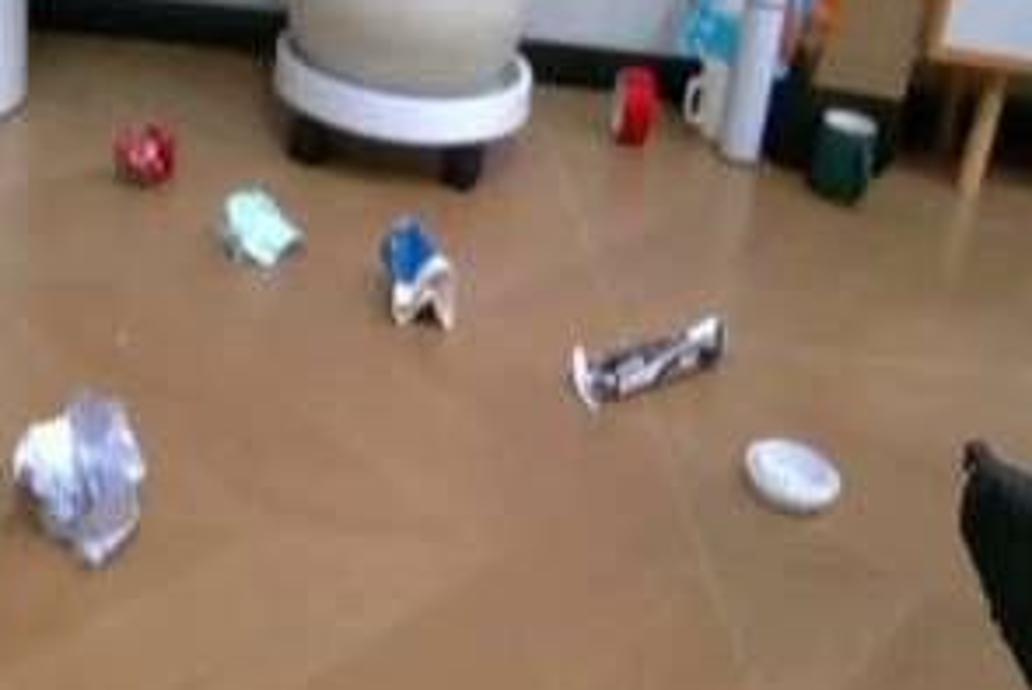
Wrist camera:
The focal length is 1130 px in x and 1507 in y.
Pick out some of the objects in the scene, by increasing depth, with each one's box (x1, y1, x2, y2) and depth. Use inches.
crumpled snack wrapper: [14, 392, 147, 567]; 36.2 in
white round lid: [745, 438, 843, 515]; 43.2 in
crumpled snack wrapper: [570, 312, 724, 413]; 47.6 in
crumpled snack wrapper: [381, 217, 458, 329]; 50.4 in
crumpled white paper: [224, 189, 304, 266]; 54.6 in
crumpled snack wrapper: [112, 123, 178, 189]; 59.3 in

